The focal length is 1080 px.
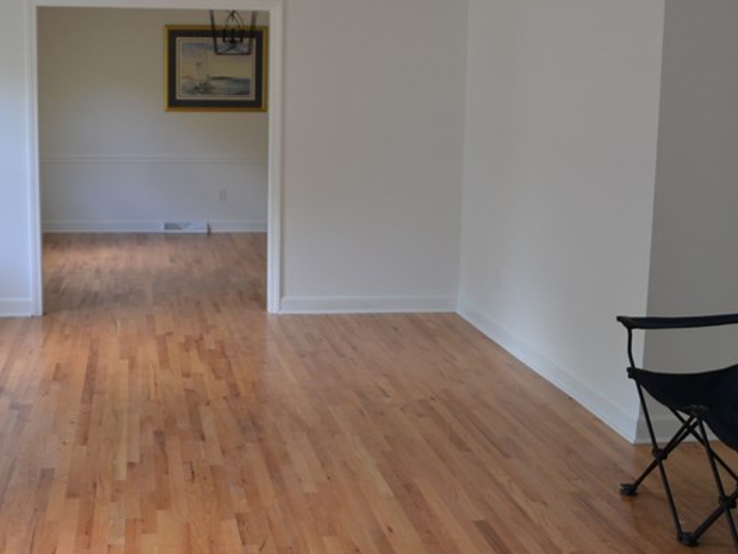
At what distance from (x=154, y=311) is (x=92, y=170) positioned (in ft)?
12.5

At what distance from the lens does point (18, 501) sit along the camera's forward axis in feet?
12.7

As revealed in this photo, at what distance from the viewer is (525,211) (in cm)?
615

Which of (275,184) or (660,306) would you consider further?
(275,184)

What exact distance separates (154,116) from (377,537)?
7.54 m

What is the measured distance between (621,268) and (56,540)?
2.74 metres

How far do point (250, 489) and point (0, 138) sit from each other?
354 cm

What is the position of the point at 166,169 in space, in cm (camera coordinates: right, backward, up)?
(-202, -1065, 107)

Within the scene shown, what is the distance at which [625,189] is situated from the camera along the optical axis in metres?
4.91

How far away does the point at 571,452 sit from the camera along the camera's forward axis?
184 inches

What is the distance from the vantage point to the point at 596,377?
5.24 metres

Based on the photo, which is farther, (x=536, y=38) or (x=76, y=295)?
(x=76, y=295)

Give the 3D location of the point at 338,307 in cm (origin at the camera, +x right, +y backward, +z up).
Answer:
(-21, -724, -20)

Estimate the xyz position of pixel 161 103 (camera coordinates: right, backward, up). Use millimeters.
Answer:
(-2050, -10514, 1710)

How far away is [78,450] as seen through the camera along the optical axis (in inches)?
175

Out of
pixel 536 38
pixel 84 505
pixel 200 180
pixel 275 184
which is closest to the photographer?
pixel 84 505

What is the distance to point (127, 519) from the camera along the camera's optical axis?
377cm

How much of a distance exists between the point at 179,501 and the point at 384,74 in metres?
3.81

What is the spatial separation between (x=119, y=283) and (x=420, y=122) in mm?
2650

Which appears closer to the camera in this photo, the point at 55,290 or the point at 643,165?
the point at 643,165

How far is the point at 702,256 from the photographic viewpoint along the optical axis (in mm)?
4753

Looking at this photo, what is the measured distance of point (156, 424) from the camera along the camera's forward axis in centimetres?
482

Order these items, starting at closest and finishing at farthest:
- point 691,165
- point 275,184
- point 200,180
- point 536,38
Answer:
1. point 691,165
2. point 536,38
3. point 275,184
4. point 200,180
